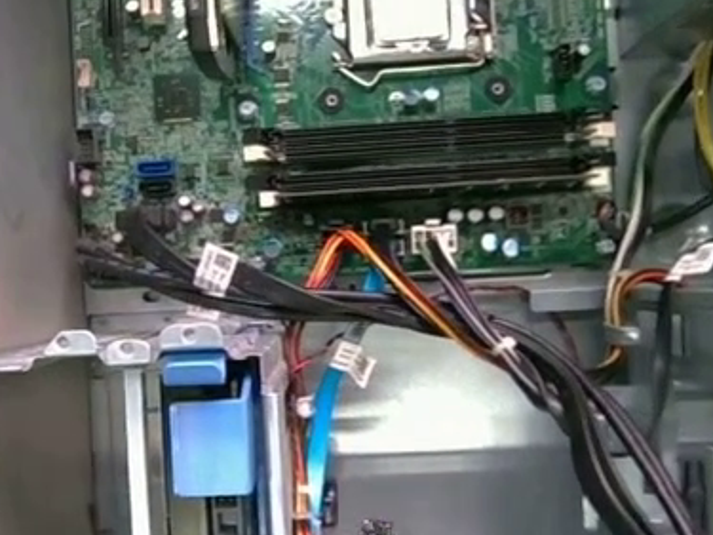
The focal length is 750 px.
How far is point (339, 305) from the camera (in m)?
0.28
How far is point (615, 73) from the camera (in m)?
0.35
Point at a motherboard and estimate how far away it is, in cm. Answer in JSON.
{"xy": [339, 19], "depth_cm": 34.4}
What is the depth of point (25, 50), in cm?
30.0
